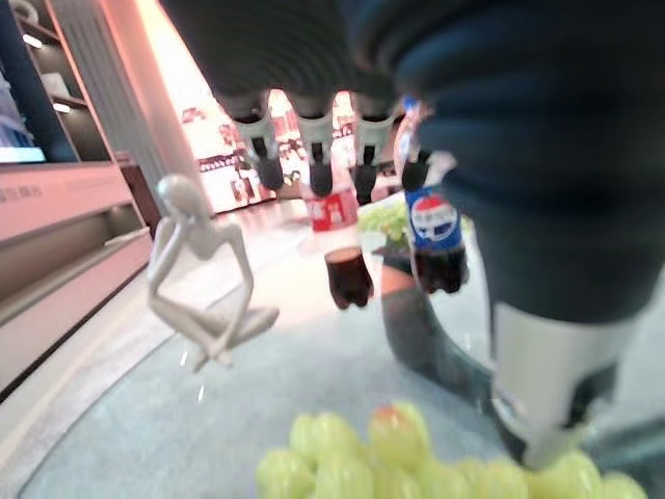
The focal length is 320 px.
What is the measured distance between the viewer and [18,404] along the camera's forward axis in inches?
41.00

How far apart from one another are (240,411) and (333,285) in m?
0.18

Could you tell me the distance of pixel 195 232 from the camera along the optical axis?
1.175 ft

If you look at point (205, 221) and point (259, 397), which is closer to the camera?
point (259, 397)

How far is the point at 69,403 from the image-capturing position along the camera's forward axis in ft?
3.18

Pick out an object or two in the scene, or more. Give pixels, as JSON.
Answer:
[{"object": "grapes", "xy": [417, 464]}]

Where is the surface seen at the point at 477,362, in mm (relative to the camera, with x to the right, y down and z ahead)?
(116, 77, 266)

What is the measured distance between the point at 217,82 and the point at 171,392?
12.59 inches

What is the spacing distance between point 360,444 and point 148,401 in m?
0.25

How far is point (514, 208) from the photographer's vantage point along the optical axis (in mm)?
53

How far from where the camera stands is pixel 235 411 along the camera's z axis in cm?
27.9

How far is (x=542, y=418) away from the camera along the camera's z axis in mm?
68

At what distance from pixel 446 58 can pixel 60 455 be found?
38.6cm

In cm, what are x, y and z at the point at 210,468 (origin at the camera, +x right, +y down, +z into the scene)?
(-9.0, 14.1, 23.0)

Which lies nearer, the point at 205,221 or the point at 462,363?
the point at 462,363

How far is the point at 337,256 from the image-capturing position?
0.38 m

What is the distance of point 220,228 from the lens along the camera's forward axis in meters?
0.39
